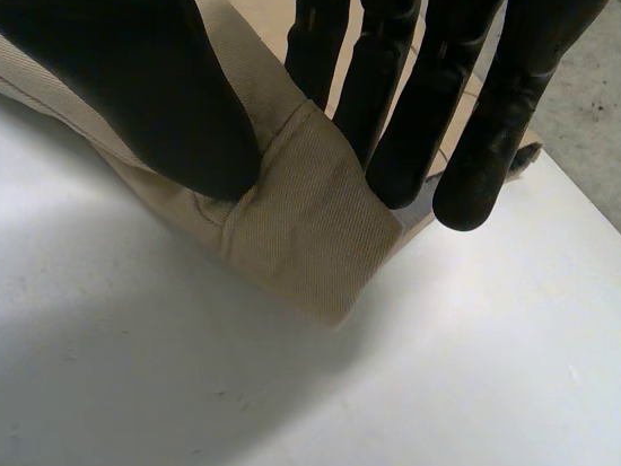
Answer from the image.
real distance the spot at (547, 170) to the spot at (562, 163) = 2.4 in.
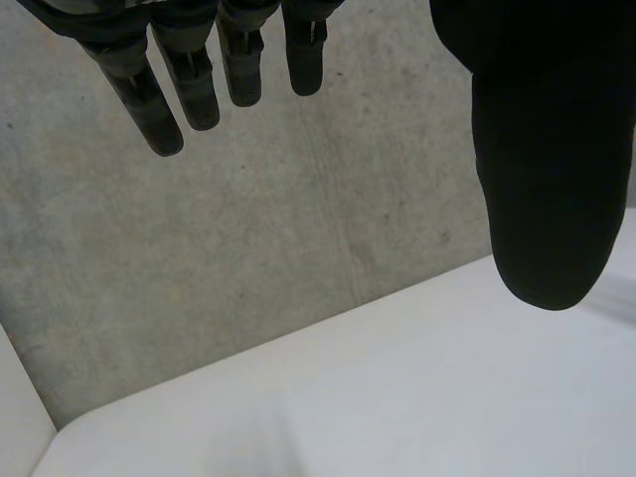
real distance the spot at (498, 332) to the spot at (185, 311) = 20.2 in.
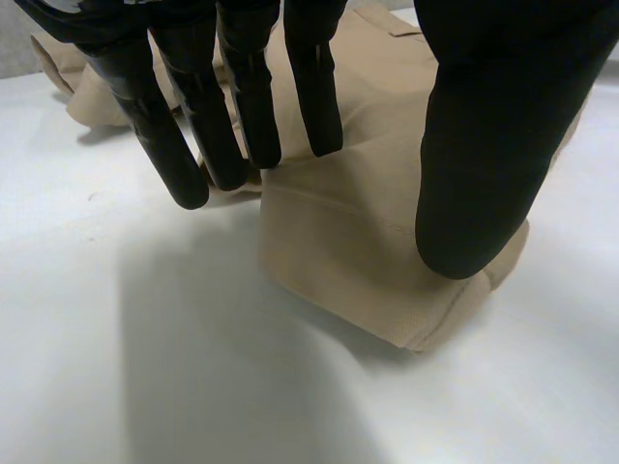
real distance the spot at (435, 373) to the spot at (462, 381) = 0.6 in.
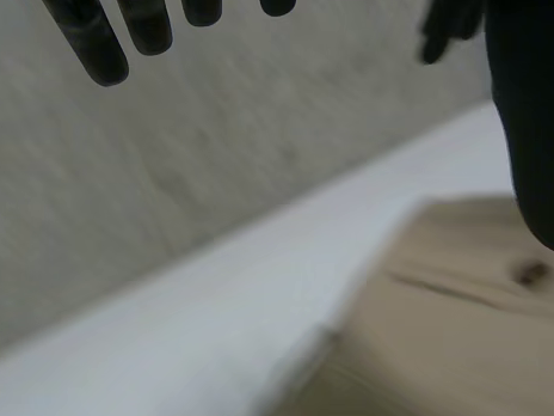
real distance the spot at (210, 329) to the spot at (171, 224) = 8.1 in.
